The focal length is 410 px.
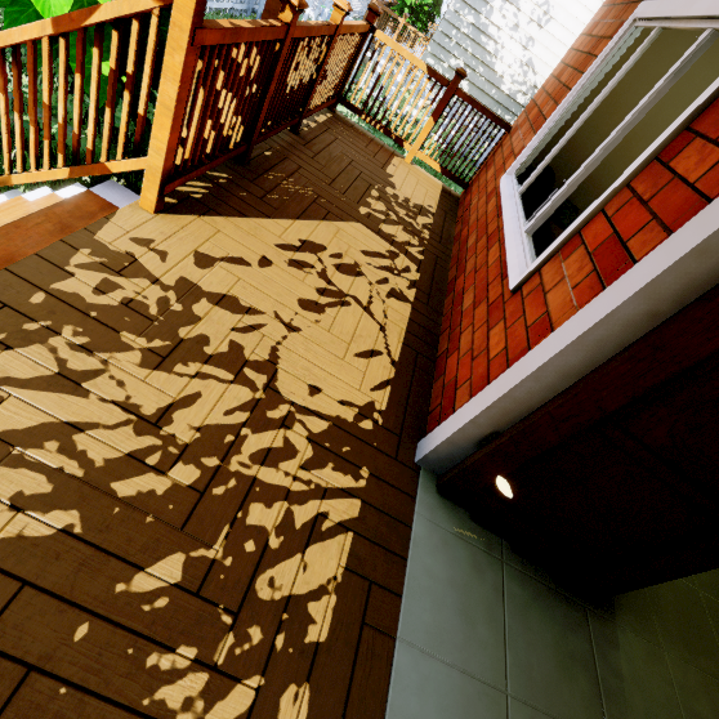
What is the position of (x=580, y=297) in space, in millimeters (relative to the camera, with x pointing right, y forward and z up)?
(861, 1622, 247)

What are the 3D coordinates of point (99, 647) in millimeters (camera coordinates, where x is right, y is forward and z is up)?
(-698, 1117, -770)

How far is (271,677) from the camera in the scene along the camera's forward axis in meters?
1.27

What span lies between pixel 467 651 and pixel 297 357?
143 centimetres

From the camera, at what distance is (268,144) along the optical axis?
345cm

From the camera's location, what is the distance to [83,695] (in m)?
1.05

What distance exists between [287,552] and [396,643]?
0.50 meters

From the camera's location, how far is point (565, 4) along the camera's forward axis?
9.63 m

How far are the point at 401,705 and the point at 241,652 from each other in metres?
0.57

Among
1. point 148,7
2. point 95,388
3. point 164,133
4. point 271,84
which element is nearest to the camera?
point 95,388

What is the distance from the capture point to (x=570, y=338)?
4.83 ft

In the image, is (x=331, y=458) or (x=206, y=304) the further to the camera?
(x=206, y=304)

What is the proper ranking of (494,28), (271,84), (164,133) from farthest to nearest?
(494,28), (271,84), (164,133)

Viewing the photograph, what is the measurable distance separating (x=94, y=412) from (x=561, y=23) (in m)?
13.2

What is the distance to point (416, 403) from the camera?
236 cm

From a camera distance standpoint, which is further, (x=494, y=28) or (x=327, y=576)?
(x=494, y=28)

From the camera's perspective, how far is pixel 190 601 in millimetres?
1278

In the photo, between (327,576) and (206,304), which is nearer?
(327,576)

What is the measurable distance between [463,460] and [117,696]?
4.84ft

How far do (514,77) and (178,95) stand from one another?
1192cm

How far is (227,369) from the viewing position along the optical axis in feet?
6.10

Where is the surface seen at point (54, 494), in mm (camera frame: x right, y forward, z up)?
(-941, 1266, -413)

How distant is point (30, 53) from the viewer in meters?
1.87
